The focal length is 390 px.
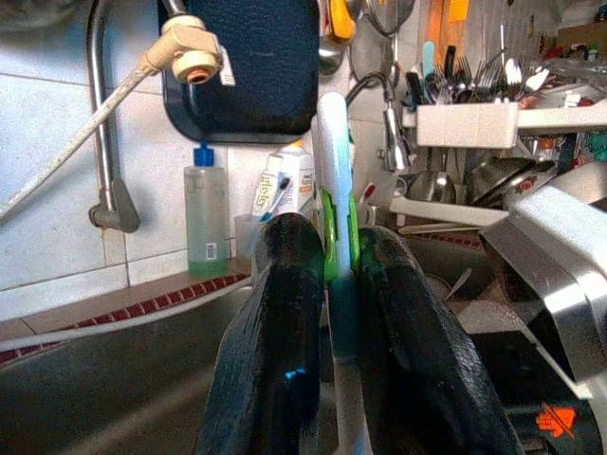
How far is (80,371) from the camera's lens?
41.4 centimetres

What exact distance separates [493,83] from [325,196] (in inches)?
34.34

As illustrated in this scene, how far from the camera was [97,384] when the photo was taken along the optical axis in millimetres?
431

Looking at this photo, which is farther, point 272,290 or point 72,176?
point 72,176

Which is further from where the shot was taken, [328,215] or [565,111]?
[565,111]

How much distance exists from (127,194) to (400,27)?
34.18 inches

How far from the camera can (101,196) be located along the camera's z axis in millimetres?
467

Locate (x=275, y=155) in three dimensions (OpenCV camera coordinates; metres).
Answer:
(-0.056, -0.123, 0.682)

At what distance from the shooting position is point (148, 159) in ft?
1.767

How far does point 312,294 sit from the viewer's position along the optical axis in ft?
0.228

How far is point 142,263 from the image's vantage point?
55.4 cm

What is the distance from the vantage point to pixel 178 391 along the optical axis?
0.519 meters

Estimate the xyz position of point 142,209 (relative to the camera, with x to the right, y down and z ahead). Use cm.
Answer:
(-23.3, -2.2, 54.3)

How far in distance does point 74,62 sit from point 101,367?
0.355m

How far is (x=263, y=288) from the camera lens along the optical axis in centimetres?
7.1

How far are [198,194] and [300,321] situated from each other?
1.716 feet

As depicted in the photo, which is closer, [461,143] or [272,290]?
[272,290]
